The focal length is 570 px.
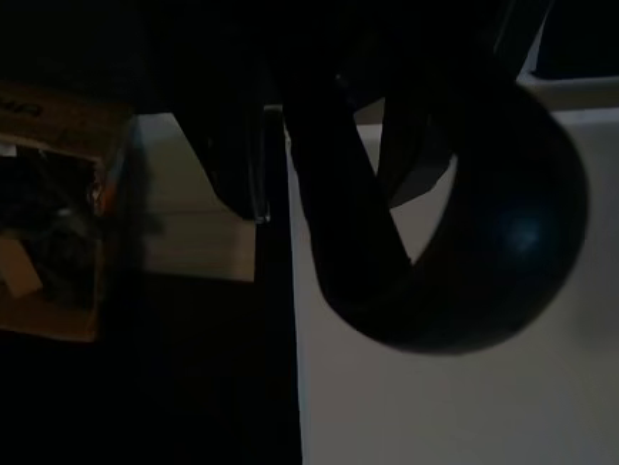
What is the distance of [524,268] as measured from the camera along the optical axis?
0.046 meters

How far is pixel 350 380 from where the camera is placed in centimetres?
40.7

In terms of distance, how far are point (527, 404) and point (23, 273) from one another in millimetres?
627

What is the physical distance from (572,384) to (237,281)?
53.3 cm

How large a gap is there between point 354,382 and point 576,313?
19.8cm

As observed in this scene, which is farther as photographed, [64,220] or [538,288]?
[64,220]

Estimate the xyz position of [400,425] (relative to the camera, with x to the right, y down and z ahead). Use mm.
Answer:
(61, 131, 378)

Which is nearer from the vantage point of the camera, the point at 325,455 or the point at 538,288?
the point at 538,288

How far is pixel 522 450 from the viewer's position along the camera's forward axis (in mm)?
369

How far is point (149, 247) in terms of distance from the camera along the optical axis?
0.835m

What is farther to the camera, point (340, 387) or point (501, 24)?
point (340, 387)

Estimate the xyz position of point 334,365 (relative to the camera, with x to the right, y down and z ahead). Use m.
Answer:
(0.018, 0.100, 0.418)

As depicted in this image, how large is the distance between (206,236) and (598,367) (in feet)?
1.832

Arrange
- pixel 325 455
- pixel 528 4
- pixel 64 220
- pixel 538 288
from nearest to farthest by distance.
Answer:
pixel 538 288 < pixel 528 4 < pixel 325 455 < pixel 64 220

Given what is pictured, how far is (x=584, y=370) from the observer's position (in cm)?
42.3

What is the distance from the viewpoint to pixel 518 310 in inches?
1.88

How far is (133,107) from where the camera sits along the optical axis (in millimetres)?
733

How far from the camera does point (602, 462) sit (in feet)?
1.192

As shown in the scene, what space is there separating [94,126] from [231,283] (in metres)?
0.305

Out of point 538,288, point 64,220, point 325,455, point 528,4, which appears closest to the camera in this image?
point 538,288

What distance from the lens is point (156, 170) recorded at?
30.70 inches

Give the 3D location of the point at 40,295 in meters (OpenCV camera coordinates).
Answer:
(-0.368, 0.086, 0.735)
